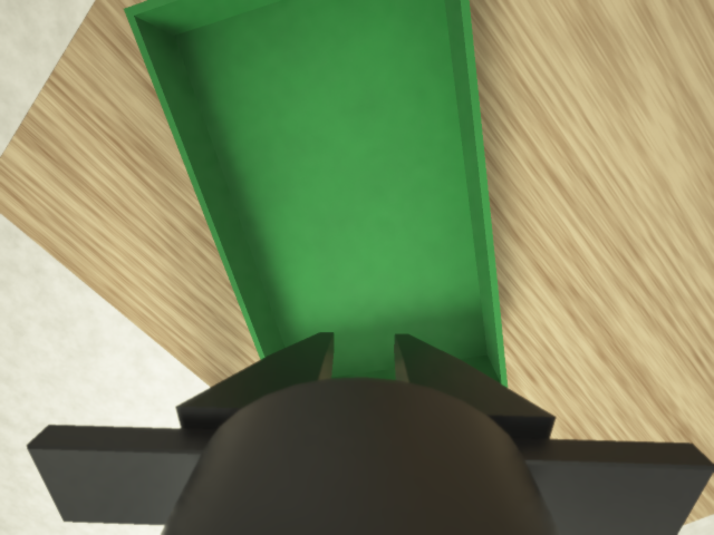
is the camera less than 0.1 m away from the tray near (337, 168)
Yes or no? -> No
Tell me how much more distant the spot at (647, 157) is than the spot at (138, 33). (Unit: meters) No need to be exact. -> 0.04 m
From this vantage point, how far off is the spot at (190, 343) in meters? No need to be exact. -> 0.32 m
